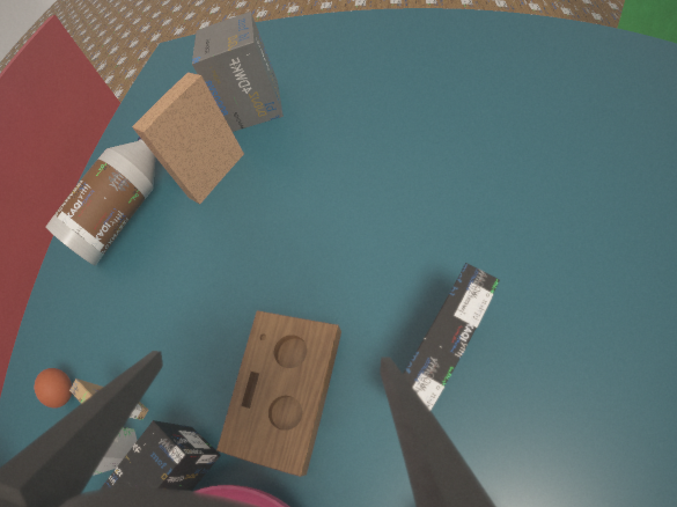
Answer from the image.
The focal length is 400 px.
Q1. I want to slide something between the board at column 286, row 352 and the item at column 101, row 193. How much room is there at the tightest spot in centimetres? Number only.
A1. 17.6

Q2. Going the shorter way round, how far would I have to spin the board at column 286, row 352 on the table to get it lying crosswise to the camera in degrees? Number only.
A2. 78

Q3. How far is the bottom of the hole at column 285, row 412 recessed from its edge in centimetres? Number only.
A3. 0.8

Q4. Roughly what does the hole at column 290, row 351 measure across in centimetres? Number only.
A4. 2.4

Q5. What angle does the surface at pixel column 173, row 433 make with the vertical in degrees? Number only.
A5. 1

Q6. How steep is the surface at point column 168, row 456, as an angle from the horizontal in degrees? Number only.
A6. 0

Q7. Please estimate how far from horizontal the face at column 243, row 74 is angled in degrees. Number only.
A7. 90

